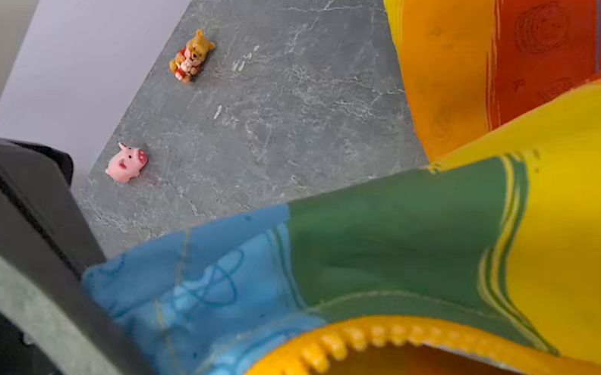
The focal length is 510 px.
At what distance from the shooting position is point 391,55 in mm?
404

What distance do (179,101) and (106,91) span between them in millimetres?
128

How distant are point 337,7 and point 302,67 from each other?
5.4cm

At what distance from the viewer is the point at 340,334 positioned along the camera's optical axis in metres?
0.09

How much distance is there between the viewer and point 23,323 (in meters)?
0.08

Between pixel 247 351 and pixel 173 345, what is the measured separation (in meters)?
0.01

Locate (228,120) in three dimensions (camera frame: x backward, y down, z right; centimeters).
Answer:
(-48.7, -5.9, -7.1)

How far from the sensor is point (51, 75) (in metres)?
0.57

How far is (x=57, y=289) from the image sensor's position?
83mm

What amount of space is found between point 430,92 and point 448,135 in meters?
0.03

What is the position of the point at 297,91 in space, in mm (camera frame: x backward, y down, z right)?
(-448, -75, -6)

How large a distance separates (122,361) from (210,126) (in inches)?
17.16

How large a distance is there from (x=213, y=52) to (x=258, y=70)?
0.266ft

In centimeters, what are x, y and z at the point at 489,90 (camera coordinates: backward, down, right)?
(-33.3, -5.2, 10.8)

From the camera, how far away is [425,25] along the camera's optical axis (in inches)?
13.80

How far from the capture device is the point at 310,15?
1.556 ft

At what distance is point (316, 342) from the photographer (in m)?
0.08

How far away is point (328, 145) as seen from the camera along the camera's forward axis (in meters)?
0.41
